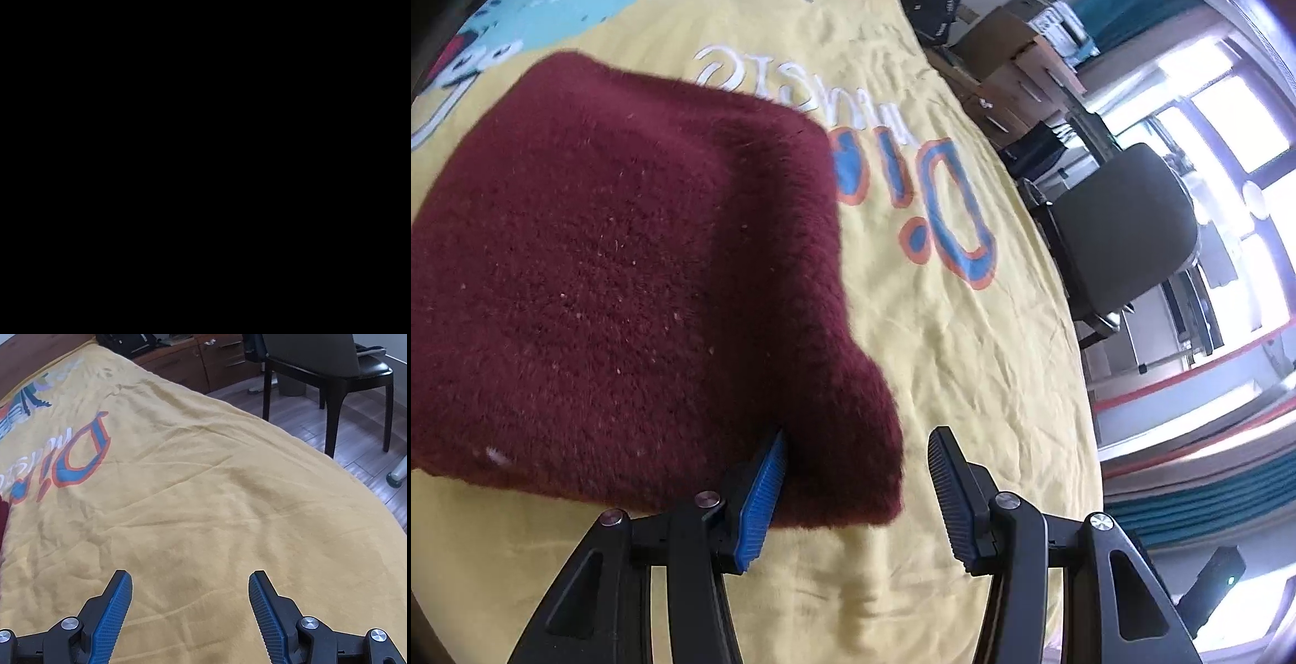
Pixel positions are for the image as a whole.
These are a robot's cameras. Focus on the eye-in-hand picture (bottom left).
Between pixel (179, 442) and the yellow bedspread at (197, 485), the distance is 10 centimetres.
Comparing pixel (130, 524) with pixel (126, 602), the object at greater depth is pixel (130, 524).
By my estimate, pixel (306, 373) is 70 centimetres from the camera.
Checking the yellow bedspread at (197, 485) against pixel (83, 369), the one with less depth is the yellow bedspread at (197, 485).
Of pixel (179, 442) and pixel (277, 396), the one in front from the camera's view is pixel (179, 442).
Looking through the camera, pixel (259, 365) is about 167 centimetres away.
